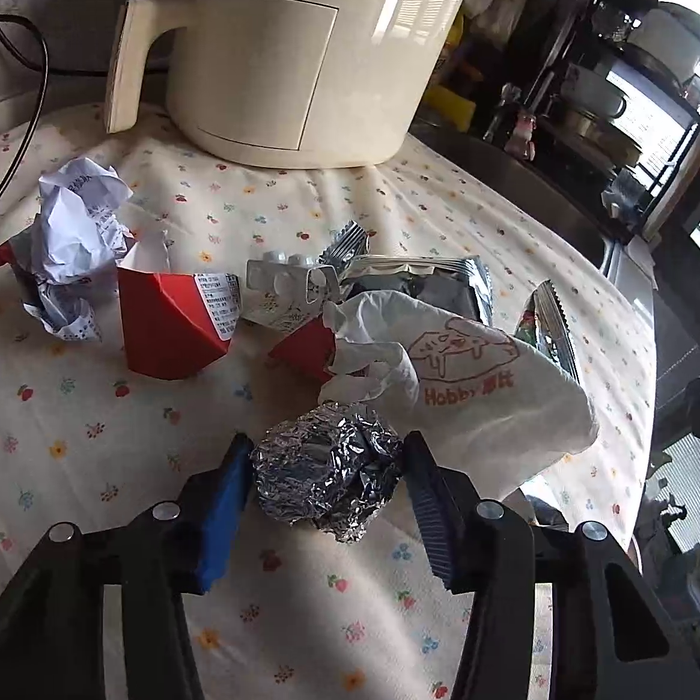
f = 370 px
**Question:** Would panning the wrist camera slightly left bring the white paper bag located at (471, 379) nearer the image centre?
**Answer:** No

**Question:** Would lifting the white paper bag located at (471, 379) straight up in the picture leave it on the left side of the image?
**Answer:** No

